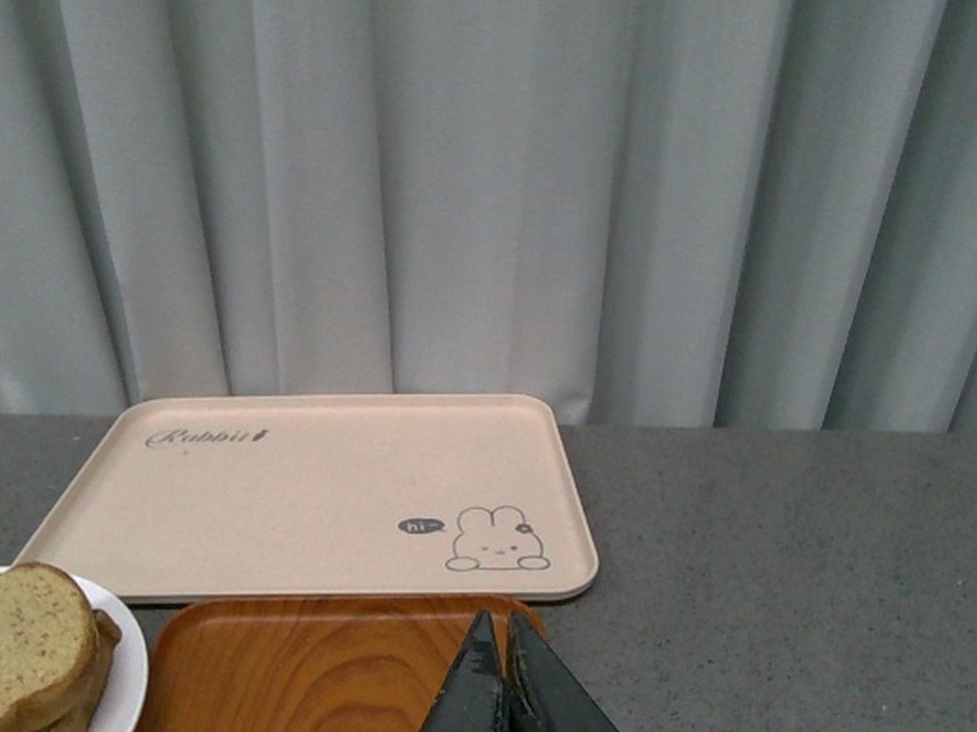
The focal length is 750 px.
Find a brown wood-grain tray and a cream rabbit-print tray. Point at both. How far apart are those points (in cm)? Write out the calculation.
Brown wood-grain tray: at (289, 704), depth ≈ 39.1 cm
Cream rabbit-print tray: at (338, 493), depth ≈ 56.2 cm
Difference in the image plane ≈ 10.3 cm
Depth difference = 56.2 − 39.1 = 17.1 cm
Straight-line distance = √(difference in the image plane² + depth difference²) = √(10.3² + 17.1²) = 20.0 cm
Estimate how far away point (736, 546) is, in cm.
50.4
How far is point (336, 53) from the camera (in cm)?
51.4
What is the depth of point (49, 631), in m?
0.339
